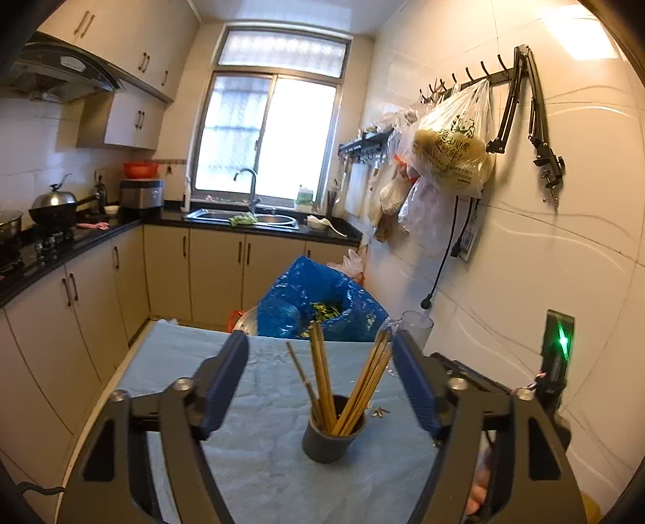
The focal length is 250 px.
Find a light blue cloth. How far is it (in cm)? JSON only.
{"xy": [265, 477], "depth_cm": 26.5}
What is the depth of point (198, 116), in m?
1.575
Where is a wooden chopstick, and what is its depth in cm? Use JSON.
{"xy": [317, 412], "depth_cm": 31.5}
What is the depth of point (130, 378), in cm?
35.0
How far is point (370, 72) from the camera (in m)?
1.594
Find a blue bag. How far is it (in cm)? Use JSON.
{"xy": [285, 313], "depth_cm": 83.7}
